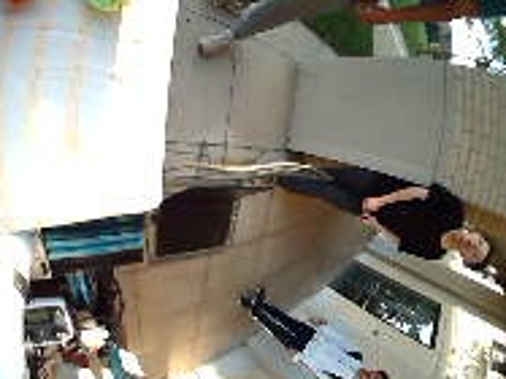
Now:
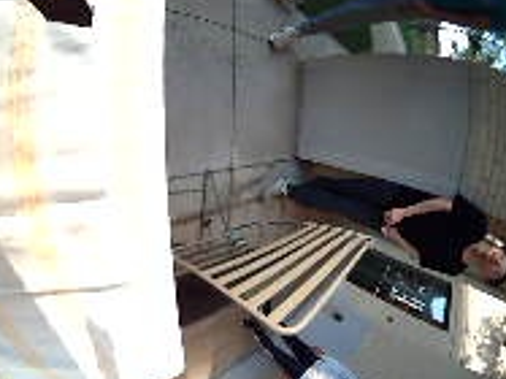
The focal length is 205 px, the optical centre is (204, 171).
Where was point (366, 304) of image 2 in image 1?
[353, 314]
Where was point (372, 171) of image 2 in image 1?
[353, 161]
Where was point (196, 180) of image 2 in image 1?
[193, 149]
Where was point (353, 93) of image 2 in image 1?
[339, 91]
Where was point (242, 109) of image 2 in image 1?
[239, 96]
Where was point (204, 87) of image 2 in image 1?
[208, 73]
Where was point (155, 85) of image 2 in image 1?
[173, 14]
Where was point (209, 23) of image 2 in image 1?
[218, 22]
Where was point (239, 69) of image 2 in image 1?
[239, 62]
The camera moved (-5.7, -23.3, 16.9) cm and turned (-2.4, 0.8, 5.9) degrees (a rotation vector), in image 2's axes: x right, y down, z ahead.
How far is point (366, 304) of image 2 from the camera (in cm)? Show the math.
In image 1: (353, 314)
Lens distortion: too large to triangulate
Estimated depth ~ 263.6 cm
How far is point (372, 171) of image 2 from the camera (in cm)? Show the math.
In image 1: (353, 161)
Lens distortion: too large to triangulate
Estimated depth ~ 107.0 cm
